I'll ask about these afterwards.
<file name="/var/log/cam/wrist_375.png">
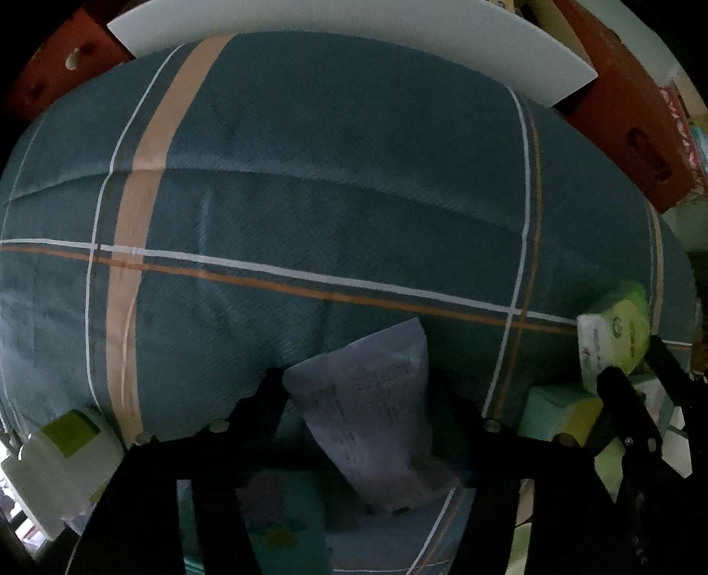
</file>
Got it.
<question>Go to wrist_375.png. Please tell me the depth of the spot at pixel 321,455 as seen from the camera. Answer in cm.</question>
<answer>12cm</answer>
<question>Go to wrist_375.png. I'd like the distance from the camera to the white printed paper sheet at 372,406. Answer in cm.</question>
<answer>11cm</answer>
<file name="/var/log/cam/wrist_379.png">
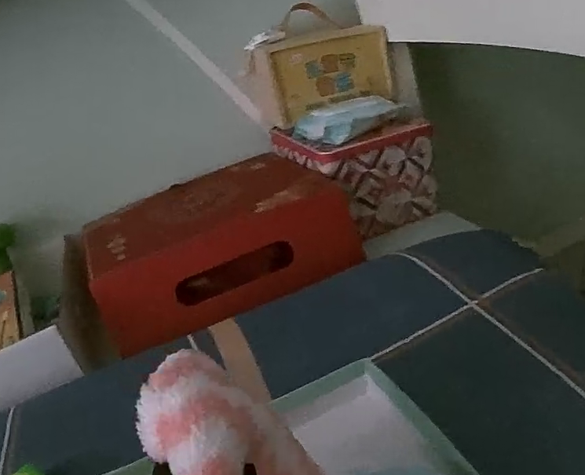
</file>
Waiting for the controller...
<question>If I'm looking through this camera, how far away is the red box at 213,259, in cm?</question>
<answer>55cm</answer>
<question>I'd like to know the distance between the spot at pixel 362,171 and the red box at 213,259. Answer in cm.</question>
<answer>25cm</answer>
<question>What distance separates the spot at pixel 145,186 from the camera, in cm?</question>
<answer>75cm</answer>
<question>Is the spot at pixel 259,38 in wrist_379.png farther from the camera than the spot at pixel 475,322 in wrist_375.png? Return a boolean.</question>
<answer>true</answer>
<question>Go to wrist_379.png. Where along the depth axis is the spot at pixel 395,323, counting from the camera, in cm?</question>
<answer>40cm</answer>
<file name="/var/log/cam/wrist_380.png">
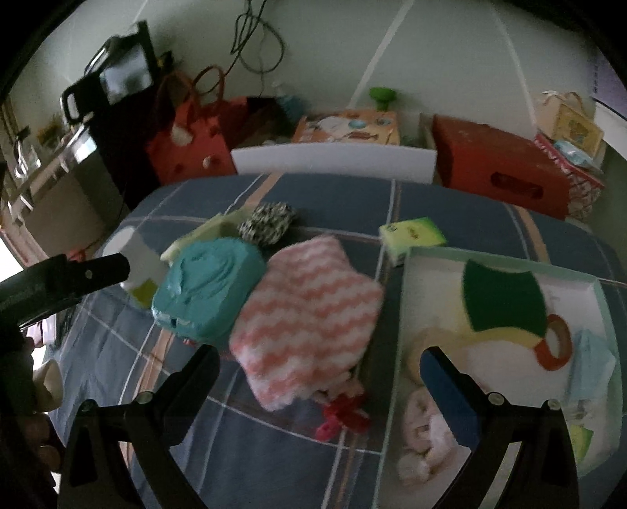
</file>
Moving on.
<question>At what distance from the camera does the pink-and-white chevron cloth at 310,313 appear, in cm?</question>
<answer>17cm</answer>
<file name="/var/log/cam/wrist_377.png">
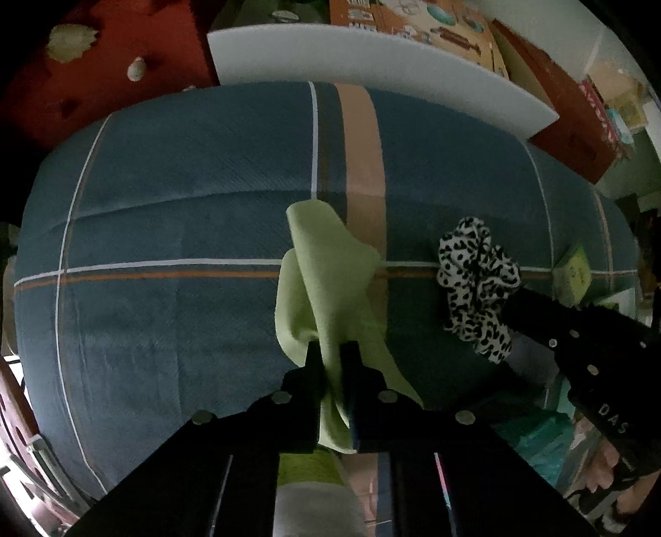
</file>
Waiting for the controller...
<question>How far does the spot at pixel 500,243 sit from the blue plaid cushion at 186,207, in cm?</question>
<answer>21cm</answer>
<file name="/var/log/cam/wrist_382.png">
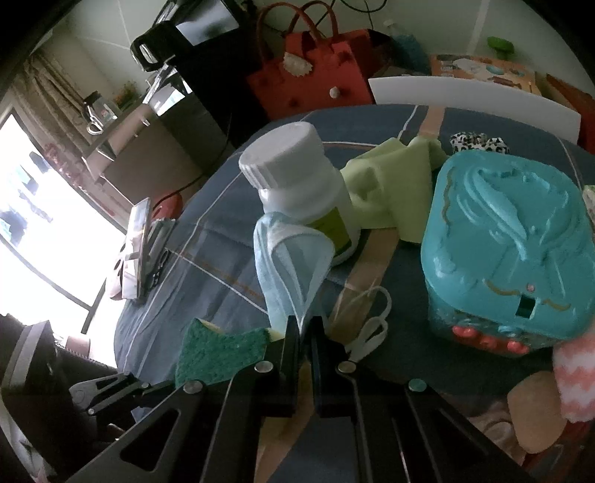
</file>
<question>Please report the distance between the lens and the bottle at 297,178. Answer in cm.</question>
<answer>12cm</answer>
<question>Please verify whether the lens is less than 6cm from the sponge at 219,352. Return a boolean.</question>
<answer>false</answer>
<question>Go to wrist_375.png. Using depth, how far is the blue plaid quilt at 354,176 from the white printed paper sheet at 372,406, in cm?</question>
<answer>10cm</answer>
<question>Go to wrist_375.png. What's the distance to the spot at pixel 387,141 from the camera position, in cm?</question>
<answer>11cm</answer>
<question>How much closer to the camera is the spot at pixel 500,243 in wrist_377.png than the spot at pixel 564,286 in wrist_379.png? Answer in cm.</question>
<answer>23cm</answer>
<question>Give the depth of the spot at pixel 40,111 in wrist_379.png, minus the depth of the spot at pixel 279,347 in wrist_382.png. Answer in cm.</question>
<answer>55cm</answer>
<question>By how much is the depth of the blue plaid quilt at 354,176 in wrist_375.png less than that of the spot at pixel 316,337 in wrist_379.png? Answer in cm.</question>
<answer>30cm</answer>
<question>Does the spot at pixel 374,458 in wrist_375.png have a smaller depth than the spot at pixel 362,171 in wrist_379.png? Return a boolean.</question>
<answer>true</answer>
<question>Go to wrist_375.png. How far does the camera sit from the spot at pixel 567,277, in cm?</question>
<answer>12cm</answer>
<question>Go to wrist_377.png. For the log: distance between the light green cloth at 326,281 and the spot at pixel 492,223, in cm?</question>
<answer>13cm</answer>
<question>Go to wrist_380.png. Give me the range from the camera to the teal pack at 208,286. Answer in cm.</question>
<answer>15cm</answer>
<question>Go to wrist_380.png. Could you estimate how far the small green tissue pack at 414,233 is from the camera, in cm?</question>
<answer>24cm</answer>
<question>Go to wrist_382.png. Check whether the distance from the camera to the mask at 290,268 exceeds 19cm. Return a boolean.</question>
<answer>false</answer>
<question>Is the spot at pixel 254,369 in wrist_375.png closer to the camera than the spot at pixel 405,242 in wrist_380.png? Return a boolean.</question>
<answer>true</answer>
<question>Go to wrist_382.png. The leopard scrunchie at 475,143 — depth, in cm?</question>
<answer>14cm</answer>
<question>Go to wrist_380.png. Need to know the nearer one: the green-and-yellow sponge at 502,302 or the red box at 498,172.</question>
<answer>the green-and-yellow sponge</answer>
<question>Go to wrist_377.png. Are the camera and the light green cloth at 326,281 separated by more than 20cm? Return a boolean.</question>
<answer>false</answer>
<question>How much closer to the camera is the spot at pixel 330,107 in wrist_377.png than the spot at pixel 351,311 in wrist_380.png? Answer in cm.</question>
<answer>4cm</answer>
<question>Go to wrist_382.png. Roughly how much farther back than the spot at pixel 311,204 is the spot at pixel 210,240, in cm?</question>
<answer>13cm</answer>
